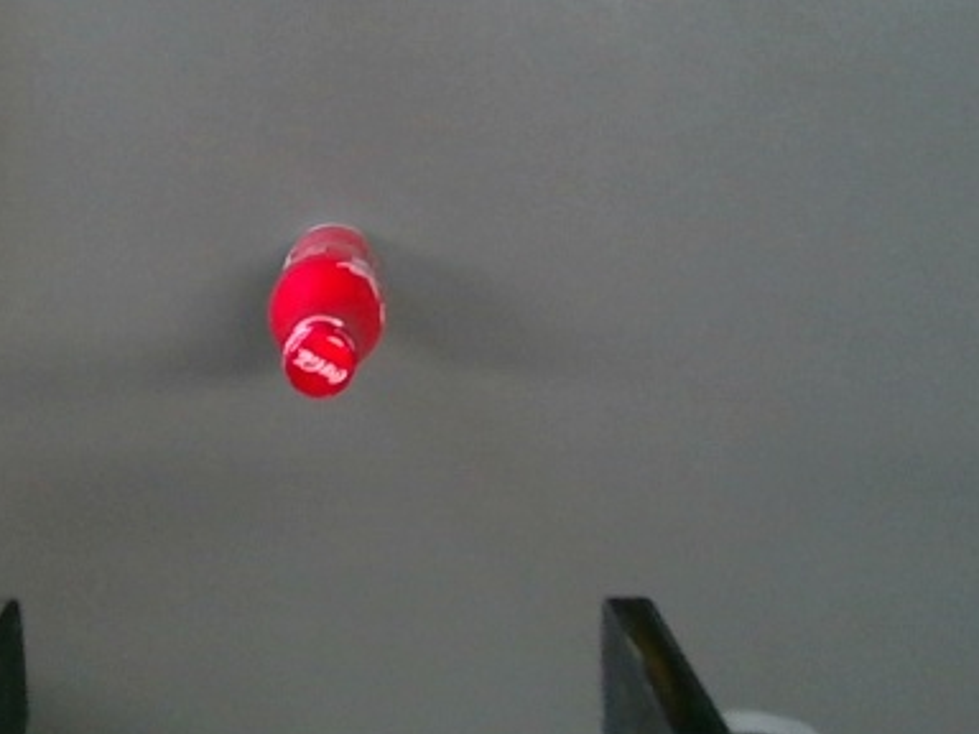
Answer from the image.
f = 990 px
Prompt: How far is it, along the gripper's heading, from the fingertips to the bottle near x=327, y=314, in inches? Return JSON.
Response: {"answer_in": 8.8}

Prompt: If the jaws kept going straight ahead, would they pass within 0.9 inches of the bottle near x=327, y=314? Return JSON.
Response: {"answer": true}

